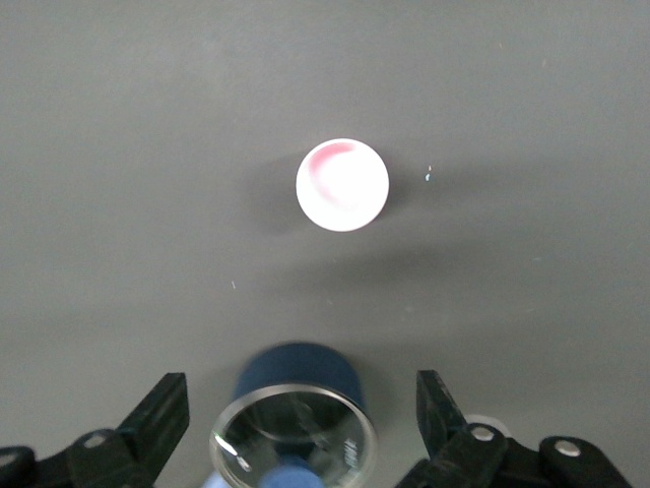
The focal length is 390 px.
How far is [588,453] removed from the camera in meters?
0.094

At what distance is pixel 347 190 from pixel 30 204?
322mm

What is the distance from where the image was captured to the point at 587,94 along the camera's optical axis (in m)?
0.386

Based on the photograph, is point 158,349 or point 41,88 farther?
point 158,349

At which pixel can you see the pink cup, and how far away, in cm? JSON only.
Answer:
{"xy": [343, 184], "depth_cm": 39.8}

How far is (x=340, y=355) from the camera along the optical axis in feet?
1.557

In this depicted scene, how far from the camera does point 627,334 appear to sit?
487mm

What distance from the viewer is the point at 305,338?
1.524ft

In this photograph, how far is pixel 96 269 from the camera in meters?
0.423

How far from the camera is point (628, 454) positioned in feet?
1.825

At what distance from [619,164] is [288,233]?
35.7 centimetres

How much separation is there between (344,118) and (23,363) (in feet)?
1.517

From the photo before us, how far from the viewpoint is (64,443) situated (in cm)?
50.0

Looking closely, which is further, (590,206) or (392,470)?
(392,470)

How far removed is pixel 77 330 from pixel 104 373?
0.204 ft

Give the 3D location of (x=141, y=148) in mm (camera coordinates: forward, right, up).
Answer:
(383, -183, 97)

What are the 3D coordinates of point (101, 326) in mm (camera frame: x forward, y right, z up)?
(447, -260, -90)

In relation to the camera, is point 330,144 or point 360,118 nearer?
point 330,144
